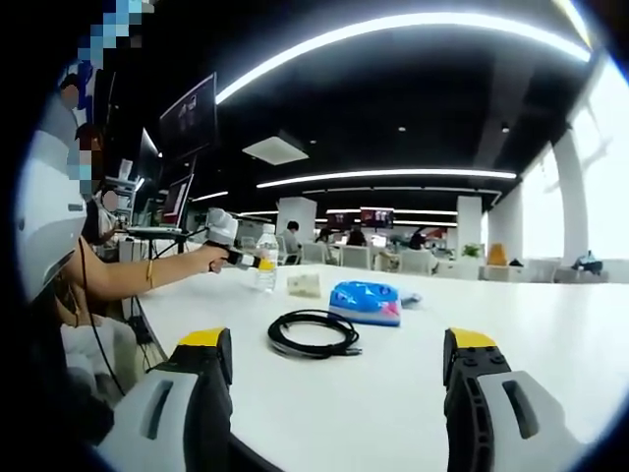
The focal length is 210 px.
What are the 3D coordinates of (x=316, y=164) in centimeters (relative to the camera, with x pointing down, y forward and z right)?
(-164.6, 448.4, -30.2)

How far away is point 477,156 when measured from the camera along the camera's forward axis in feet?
9.894

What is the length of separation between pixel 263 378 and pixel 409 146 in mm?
3889

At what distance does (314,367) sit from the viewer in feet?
0.661

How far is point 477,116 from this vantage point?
2.029 m

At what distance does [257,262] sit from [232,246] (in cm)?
7.6

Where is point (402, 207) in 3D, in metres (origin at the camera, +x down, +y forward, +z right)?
(-0.762, 5.046, 1.825)

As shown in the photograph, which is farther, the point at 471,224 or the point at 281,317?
the point at 471,224

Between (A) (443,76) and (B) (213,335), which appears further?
(A) (443,76)

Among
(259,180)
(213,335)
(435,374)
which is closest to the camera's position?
(213,335)

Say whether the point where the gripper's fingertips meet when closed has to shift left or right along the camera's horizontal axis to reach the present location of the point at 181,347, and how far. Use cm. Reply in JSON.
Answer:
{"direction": "left", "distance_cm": 8.3}

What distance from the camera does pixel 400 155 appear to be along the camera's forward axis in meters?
3.689

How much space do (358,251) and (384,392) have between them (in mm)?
2881

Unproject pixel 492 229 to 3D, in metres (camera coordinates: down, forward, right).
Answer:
(-0.201, 3.879, 3.874)

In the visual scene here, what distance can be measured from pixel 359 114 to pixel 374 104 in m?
0.337

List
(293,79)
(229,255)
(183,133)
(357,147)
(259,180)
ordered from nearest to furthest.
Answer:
(229,255)
(183,133)
(293,79)
(357,147)
(259,180)

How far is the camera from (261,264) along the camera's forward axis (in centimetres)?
50.1

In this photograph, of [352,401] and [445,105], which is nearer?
[352,401]

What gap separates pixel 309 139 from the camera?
3483 millimetres

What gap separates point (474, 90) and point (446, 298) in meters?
2.641

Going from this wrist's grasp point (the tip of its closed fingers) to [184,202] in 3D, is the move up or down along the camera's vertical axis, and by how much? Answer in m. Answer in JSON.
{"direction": "up", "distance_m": 0.221}

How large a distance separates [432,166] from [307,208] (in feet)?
10.371

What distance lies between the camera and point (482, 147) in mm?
2676

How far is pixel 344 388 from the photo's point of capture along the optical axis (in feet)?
0.535

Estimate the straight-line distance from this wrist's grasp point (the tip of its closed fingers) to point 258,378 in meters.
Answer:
0.123

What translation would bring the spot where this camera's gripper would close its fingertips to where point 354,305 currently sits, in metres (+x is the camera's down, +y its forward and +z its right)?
(0.069, 0.244, 0.033)

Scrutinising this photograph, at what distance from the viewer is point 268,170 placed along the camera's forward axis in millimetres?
4804
